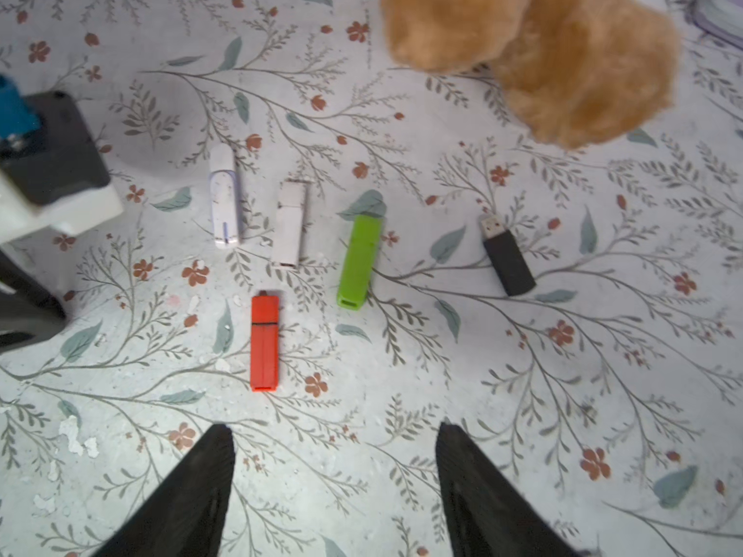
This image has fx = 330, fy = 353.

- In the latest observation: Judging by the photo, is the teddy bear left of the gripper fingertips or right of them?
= right
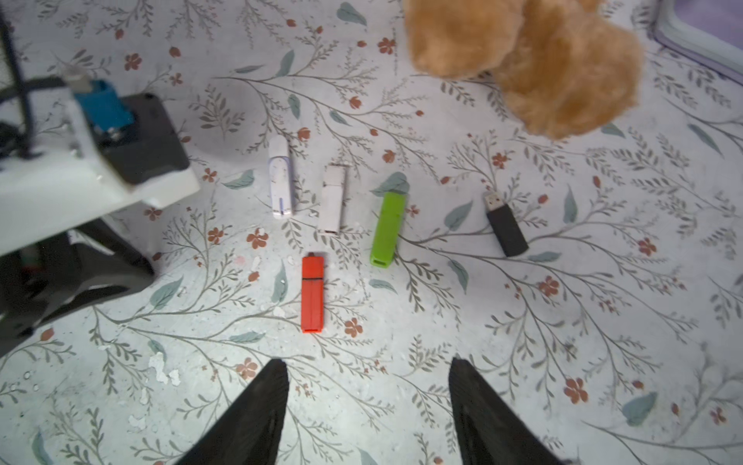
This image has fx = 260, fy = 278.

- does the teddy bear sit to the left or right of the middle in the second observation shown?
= right
